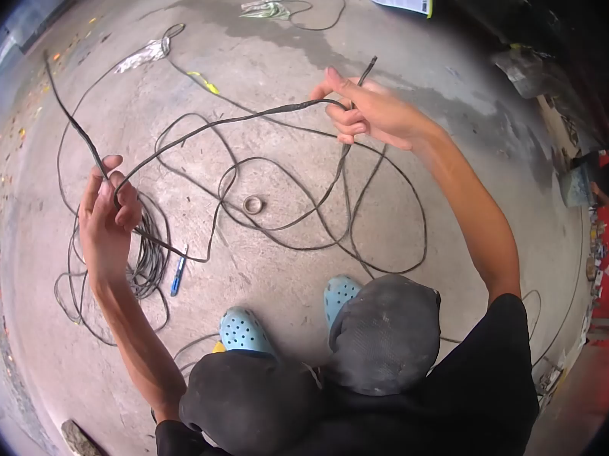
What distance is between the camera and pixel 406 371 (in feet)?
0.557

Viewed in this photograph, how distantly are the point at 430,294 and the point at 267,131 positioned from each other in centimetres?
64.2

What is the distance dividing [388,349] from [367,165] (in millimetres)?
621

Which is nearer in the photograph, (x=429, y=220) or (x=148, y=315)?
(x=148, y=315)

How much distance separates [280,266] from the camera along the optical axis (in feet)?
2.068

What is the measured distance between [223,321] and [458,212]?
562 millimetres

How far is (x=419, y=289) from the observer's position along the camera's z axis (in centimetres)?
21.1

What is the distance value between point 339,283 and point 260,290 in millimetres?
212

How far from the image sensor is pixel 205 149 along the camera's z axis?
2.106 ft

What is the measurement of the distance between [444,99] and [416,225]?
0.612 meters

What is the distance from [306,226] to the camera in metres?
0.654

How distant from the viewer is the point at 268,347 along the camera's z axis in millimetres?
560

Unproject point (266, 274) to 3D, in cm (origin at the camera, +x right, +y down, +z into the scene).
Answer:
(-10.3, 12.6, 62.2)

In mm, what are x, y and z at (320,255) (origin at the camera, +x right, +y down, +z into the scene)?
(43, 76, 645)

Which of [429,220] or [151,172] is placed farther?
[429,220]

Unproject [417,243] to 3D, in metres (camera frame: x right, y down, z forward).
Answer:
(0.363, 0.048, 0.690)

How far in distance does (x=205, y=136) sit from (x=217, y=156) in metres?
0.087

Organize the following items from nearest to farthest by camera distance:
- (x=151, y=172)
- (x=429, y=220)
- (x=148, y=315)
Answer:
1. (x=148, y=315)
2. (x=151, y=172)
3. (x=429, y=220)

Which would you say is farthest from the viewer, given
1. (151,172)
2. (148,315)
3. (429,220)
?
(429,220)

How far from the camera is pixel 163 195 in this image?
604 mm

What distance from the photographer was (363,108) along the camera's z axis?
0.703ft

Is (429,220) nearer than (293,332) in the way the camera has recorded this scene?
No

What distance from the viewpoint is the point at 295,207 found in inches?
25.95
